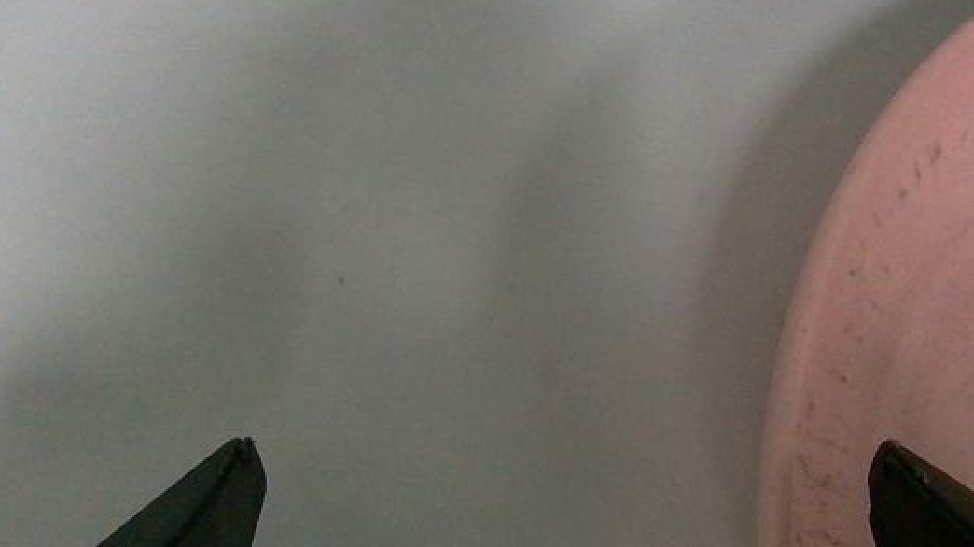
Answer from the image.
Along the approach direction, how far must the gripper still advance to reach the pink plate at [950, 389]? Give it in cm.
About 1.8 cm.
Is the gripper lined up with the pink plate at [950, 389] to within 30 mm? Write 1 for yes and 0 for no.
0
